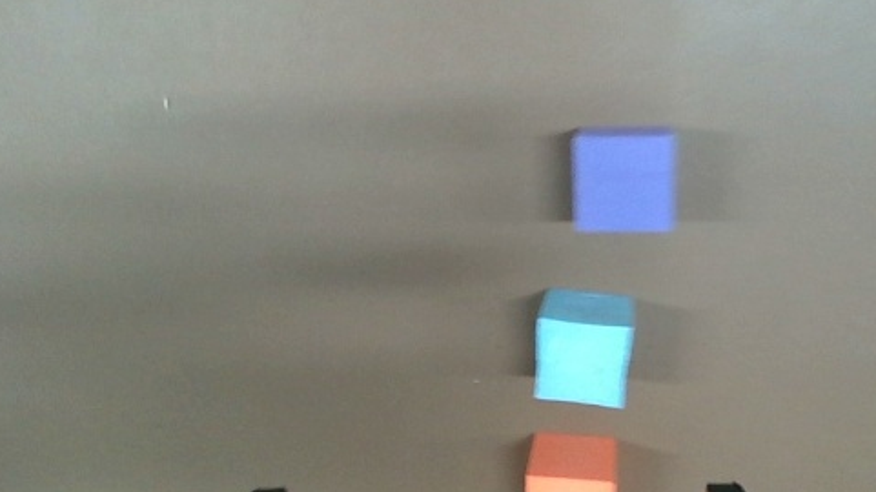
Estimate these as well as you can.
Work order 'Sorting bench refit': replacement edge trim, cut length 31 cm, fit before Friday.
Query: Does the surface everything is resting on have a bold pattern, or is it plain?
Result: The surface is a plain grey-brown with no bold pattern.
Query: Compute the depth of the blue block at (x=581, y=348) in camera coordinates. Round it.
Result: approximately 0.47 metres
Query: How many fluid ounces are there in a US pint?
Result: There are 16 US fluid ounces in a US pint.
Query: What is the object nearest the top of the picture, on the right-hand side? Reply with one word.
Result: Block
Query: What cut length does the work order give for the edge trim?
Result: 31 cm
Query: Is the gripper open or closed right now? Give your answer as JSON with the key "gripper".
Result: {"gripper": "open"}
